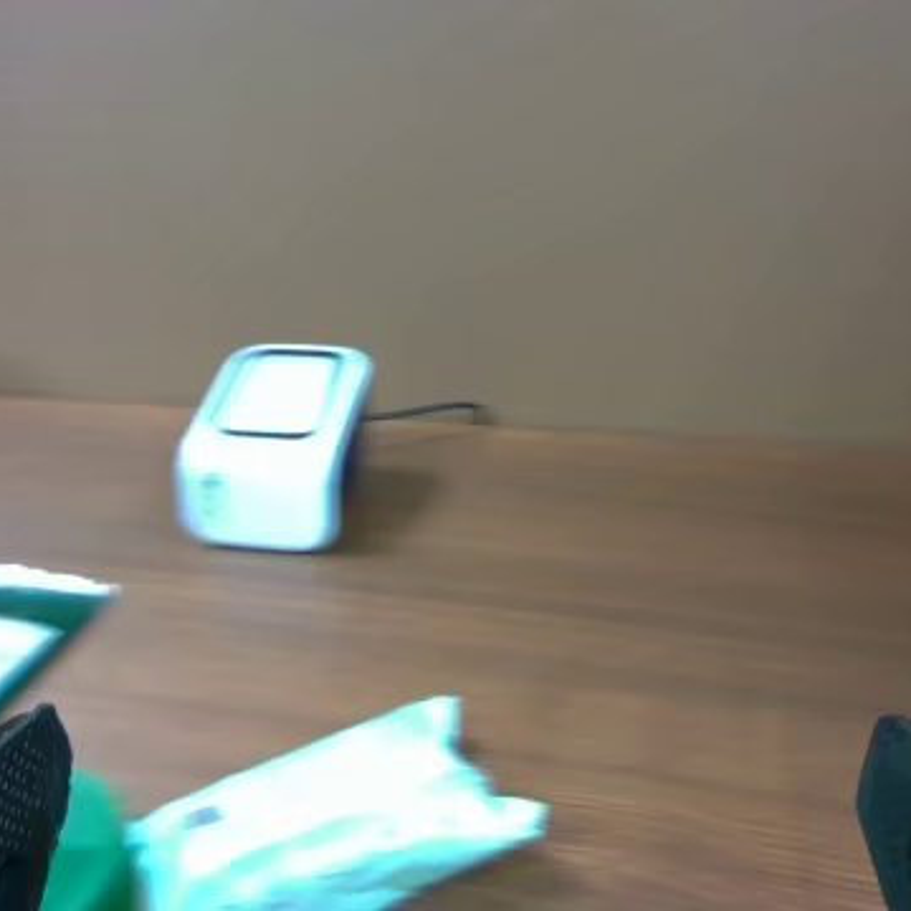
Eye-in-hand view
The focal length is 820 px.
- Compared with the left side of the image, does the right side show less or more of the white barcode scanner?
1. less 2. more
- 1
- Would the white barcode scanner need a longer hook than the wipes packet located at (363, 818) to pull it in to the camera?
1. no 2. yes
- 2
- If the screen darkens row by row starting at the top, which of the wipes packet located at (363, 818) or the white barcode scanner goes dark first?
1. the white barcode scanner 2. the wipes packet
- 1
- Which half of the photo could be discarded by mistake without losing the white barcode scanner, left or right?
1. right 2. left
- 1
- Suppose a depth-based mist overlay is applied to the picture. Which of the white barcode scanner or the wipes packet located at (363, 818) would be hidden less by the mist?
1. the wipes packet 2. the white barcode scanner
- 1
